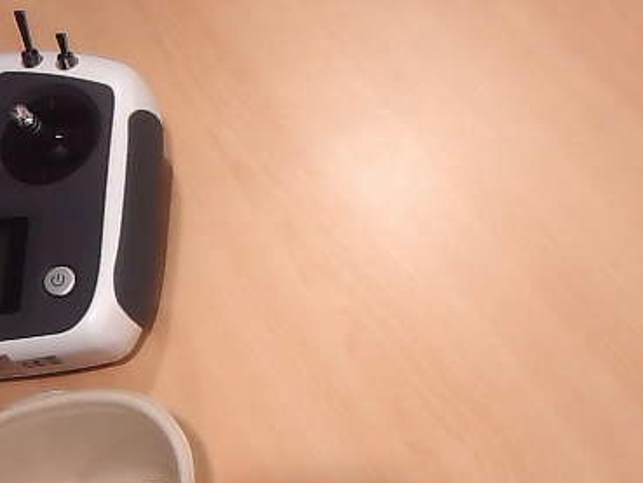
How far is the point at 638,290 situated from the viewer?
32.5cm

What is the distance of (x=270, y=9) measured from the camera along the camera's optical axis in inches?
17.69

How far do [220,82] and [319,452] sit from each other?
211 mm

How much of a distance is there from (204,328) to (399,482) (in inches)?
4.41

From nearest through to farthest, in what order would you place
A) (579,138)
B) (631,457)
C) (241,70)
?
(631,457)
(579,138)
(241,70)

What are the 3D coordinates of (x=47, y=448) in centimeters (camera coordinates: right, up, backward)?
(-10.9, -8.3, -31.0)

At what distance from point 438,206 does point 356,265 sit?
4.7 centimetres

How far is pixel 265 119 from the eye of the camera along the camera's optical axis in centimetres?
41.0

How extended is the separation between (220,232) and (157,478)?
0.393 ft

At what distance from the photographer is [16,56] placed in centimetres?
37.7

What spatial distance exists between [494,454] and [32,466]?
0.601 feet

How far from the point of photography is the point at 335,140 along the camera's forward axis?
1.294ft

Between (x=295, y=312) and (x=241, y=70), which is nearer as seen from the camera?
(x=295, y=312)

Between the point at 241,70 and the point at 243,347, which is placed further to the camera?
the point at 241,70

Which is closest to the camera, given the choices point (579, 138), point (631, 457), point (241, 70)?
point (631, 457)

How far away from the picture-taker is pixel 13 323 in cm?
32.6

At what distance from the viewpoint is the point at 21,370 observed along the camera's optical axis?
1.137 ft

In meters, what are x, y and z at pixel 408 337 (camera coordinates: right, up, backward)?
(0.037, -0.041, -0.333)

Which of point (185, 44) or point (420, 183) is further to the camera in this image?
point (185, 44)

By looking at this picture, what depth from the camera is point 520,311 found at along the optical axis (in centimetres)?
33.0

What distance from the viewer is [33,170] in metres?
0.350

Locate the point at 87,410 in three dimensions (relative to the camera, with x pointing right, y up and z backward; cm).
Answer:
(-9.0, -6.5, -30.0)

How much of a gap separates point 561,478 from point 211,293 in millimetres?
170
